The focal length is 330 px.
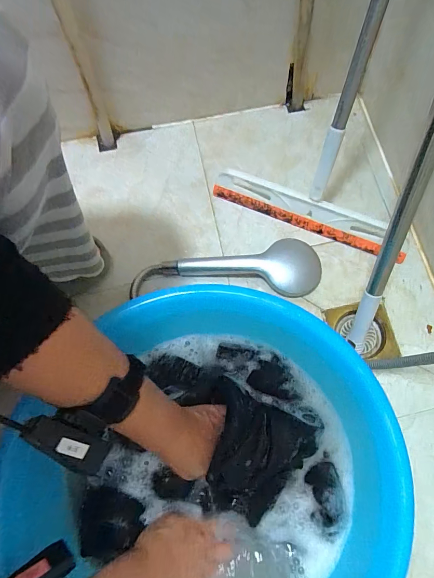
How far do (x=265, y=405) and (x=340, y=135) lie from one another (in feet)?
1.203

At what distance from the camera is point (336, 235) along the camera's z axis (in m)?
0.548

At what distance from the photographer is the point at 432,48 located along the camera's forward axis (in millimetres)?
514

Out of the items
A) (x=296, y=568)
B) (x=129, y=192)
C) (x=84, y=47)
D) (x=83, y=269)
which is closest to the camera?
(x=296, y=568)

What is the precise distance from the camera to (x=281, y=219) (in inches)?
22.73

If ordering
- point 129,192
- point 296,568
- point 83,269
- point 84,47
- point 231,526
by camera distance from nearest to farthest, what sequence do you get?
1. point 296,568
2. point 231,526
3. point 83,269
4. point 84,47
5. point 129,192

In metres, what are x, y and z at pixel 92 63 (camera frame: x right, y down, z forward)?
(-0.179, -0.330, 0.559)

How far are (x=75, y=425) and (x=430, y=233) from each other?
0.555 metres

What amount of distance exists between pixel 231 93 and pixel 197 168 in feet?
0.507

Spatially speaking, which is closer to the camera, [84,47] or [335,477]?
[335,477]

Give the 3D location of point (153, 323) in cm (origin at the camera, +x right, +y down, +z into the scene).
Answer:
(-7.7, 4.7, 42.5)

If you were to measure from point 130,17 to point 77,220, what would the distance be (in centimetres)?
30.9

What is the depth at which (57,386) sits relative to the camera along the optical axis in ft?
0.947

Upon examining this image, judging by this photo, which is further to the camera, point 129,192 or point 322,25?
point 129,192

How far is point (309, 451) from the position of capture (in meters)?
0.374

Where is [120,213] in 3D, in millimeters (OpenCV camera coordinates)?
(-164, -125, 619)

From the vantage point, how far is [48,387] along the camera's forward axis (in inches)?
11.31

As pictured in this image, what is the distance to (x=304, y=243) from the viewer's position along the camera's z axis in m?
0.556

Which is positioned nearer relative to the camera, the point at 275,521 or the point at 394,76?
the point at 275,521

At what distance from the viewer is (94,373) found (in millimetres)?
295

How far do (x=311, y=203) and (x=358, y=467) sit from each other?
0.385 m

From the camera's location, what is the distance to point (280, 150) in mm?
639

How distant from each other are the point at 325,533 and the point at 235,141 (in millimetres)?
640
